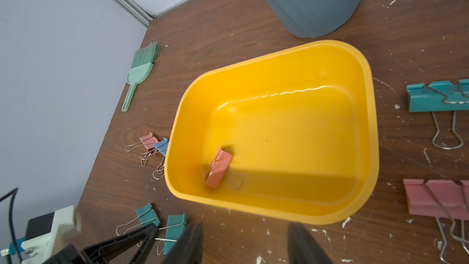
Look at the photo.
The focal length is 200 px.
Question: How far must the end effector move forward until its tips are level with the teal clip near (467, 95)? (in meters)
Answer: 0.099 m

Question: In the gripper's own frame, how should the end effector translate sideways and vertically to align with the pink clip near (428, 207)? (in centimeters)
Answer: 15.6 cm to the right, 4.2 cm down

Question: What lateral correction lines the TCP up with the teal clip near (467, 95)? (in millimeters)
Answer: 195 mm to the right

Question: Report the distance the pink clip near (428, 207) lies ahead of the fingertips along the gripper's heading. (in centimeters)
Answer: 5.4 cm

